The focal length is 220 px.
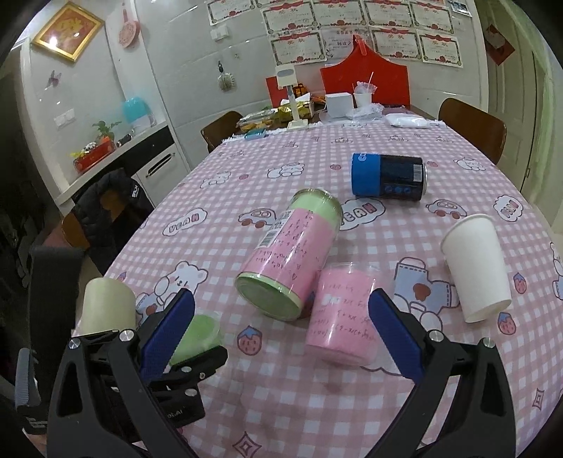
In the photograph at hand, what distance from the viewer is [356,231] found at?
0.885 ft

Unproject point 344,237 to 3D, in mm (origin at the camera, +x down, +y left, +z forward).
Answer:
(10, -80, 268)

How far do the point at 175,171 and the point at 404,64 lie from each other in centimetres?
159.7

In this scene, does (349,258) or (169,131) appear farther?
(169,131)

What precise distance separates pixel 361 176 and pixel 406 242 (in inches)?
4.32

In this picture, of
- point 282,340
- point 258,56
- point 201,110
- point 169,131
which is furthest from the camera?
point 169,131

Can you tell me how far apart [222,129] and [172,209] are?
1.901 feet

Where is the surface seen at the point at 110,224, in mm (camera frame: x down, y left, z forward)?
(-23, 775, 767)

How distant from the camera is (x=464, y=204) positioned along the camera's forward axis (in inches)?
9.88

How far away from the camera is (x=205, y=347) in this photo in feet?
0.48

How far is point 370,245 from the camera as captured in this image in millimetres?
248

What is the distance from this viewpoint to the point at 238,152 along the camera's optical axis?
62.0cm

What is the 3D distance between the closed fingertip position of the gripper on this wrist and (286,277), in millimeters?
40

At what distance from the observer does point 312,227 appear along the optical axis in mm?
205

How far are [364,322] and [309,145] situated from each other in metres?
0.49

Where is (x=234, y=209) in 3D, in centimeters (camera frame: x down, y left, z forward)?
(-3.5, 8.1, 37.6)

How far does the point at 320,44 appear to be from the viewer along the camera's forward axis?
2.664ft

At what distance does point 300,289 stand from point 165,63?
62.54 inches

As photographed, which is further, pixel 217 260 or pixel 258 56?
pixel 258 56

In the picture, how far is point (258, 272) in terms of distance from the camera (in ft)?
0.56

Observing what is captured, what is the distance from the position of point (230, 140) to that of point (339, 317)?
0.77 meters

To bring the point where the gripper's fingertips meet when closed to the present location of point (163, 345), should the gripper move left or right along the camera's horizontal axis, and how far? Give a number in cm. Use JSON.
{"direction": "left", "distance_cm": 5.2}

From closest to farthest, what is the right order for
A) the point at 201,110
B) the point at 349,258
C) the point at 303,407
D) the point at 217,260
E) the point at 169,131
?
the point at 303,407, the point at 349,258, the point at 217,260, the point at 201,110, the point at 169,131

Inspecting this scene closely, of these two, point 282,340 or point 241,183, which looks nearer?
point 282,340

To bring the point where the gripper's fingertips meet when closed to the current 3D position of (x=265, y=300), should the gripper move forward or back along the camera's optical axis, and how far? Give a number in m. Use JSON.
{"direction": "forward", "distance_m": 0.056}

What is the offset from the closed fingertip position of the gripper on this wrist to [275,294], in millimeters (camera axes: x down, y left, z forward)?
(15, 6, 40)

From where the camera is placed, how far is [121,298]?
0.20 metres
